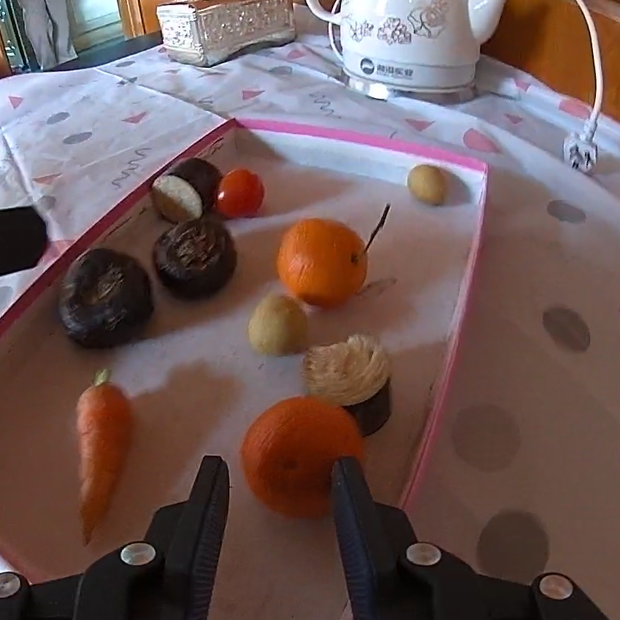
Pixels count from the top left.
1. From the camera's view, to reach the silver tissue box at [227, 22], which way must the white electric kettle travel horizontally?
left
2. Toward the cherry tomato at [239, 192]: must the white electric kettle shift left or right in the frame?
left
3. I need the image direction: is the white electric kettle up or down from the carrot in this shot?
up
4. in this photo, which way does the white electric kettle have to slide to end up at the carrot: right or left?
left
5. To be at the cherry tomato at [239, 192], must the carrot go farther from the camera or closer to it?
farther
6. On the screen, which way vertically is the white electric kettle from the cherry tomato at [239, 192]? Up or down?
up
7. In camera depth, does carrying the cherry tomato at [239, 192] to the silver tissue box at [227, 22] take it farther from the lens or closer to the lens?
farther
